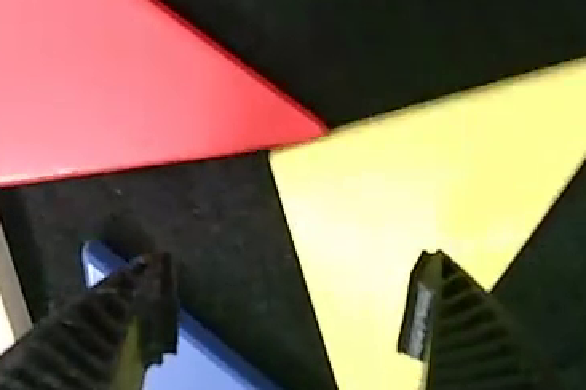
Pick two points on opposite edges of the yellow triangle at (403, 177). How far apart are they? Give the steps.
Actual size ≈ 4.4 cm
Endpoints: (337, 129), (514, 258)
Size in the image = √((514 − 337)² + (258 − 129)²) = 219 px
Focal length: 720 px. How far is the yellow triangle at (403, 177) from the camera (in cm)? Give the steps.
Distance = focal length × actual size ÷ size in the image = 720 × 4.4 ÷ 219 = 14.5 cm
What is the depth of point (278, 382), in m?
0.16
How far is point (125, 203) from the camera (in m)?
0.15
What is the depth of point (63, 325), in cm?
10.7
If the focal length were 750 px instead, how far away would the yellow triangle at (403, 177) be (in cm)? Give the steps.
Distance = focal length × actual size ÷ size in the image = 750 × 4.4 ÷ 219 = 15.1 cm
